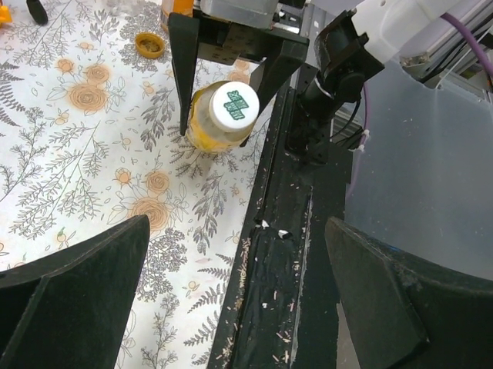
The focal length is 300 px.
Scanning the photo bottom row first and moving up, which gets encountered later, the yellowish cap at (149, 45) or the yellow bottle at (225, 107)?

The yellowish cap.

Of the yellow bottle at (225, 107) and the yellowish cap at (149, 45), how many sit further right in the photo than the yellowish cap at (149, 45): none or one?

One.

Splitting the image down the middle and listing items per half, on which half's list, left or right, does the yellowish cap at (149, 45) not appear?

Right.

